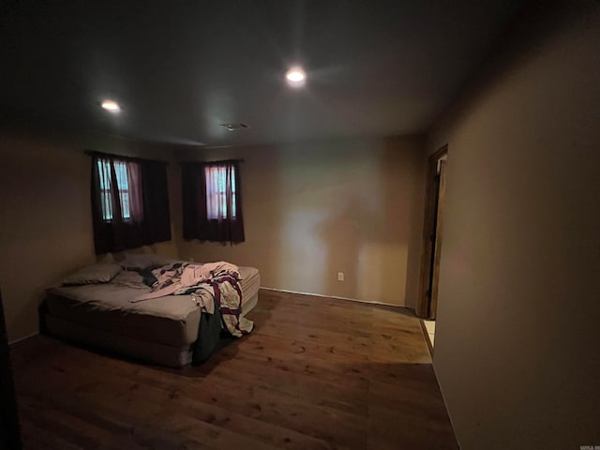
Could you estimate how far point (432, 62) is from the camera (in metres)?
1.45

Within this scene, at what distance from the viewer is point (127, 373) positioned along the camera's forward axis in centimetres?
219

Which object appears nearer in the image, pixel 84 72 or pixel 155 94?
pixel 84 72

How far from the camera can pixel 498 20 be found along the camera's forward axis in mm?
1096

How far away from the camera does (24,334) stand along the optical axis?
2709 millimetres

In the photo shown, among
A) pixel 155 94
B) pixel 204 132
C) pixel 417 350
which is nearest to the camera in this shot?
pixel 155 94

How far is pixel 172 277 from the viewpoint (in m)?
3.03

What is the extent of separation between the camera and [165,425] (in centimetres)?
169

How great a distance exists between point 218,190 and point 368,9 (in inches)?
141

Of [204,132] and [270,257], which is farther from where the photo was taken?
[270,257]

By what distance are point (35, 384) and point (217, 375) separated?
4.80ft

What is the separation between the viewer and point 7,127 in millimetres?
2518

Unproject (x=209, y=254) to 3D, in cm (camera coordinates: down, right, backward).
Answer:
(54, -165, -452)

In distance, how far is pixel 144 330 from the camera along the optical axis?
2.28 metres

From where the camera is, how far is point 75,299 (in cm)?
251

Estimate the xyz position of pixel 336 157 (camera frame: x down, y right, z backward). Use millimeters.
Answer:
(-970, 515, -3541)

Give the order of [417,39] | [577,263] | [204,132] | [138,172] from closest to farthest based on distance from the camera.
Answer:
1. [577,263]
2. [417,39]
3. [204,132]
4. [138,172]

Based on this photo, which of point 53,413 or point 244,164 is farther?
point 244,164

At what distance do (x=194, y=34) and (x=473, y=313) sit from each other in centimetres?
210

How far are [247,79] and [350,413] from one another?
8.04ft

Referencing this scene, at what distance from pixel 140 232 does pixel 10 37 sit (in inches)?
119

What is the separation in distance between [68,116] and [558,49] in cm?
374

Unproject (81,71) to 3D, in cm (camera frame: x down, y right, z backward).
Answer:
(-98, -140, -159)
